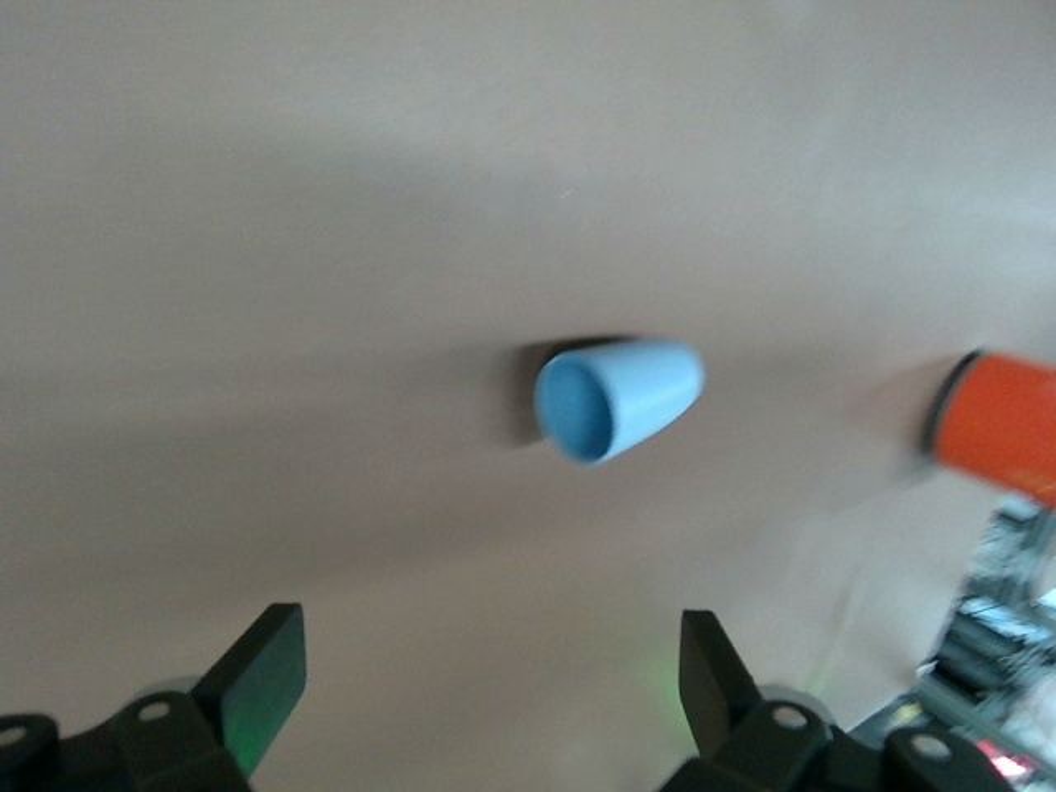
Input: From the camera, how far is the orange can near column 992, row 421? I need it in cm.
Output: Approx. 84.2 centimetres
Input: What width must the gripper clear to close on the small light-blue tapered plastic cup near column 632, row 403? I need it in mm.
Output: Approx. 73 millimetres
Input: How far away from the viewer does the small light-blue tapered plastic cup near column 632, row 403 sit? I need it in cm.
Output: Approx. 41.3 centimetres
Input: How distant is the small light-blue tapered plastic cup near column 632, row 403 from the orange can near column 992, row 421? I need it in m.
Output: Approx. 0.696 metres
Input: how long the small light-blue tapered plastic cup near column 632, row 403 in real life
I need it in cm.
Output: Approx. 12.6 centimetres
